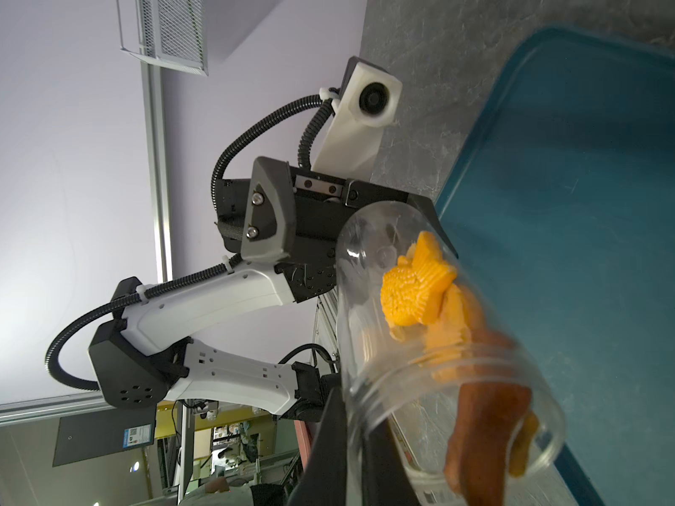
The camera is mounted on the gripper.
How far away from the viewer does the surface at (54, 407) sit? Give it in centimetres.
~71.4 centimetres

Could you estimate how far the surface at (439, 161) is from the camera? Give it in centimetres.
~33.2 centimetres

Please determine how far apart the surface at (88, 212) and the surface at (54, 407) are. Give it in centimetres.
~46.9 centimetres

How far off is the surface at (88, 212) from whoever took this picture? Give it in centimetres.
~58.4 centimetres

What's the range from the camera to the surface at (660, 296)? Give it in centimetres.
~15.1 centimetres

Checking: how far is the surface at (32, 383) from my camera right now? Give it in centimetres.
~68.2 centimetres

